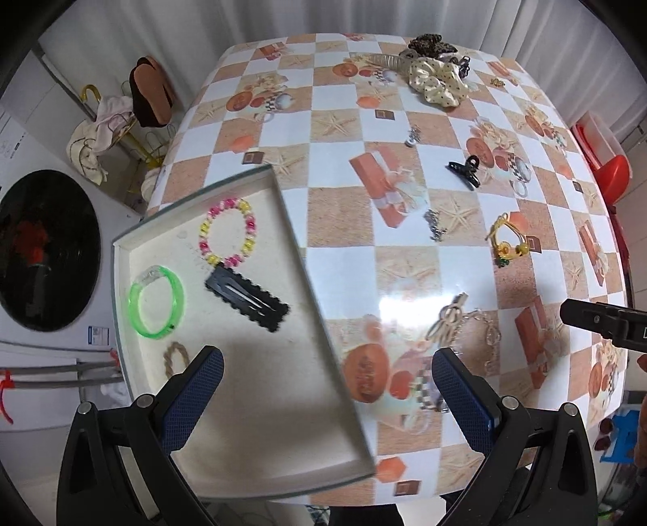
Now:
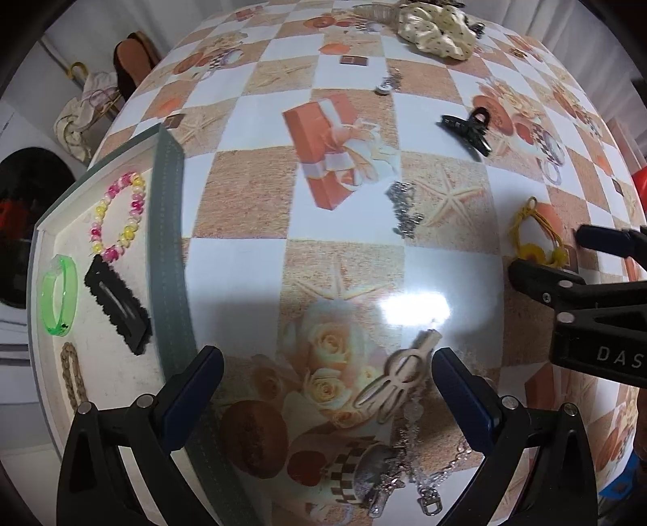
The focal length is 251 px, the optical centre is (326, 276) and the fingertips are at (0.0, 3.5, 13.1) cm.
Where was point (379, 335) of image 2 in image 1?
[432, 295]
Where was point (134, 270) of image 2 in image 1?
[257, 272]
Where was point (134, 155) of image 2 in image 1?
[239, 185]
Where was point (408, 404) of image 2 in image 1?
[455, 334]
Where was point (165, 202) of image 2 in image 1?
[289, 223]
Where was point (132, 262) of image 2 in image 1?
[254, 267]
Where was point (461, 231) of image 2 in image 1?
[466, 235]
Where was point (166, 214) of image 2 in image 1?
[292, 231]
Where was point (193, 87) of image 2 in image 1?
[260, 128]
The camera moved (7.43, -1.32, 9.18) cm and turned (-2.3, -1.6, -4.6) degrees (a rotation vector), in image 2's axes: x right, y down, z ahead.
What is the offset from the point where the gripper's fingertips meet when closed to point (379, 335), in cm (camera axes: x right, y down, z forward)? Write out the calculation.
Match in image 1: (432, 295)
Lens distortion: too large to triangulate
Depth by eye ≈ 12.1 cm
Right of the camera ≈ 2.6 cm
Down from the camera ≈ 3.0 cm
Offset = (right, down, depth) - fingertips = (2.6, 3.0, 12.1) - (0.0, 3.5, 13.1) = (2.6, -0.5, -1.0) cm
Would the fingertips close on that exact spot? maybe
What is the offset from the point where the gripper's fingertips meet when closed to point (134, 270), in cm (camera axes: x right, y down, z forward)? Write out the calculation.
Match in image 1: (257, 272)
Lens distortion: too large to triangulate
Depth by eye ≈ 13.1 cm
Right of the camera ≈ -12.9 cm
Down from the camera ≈ -0.4 cm
Offset = (right, down, depth) - fingertips = (-12.9, -0.4, 13.1) - (0.0, 3.5, 13.1) = (-12.9, -3.9, 0.0) cm
Would the fingertips close on that exact spot? no
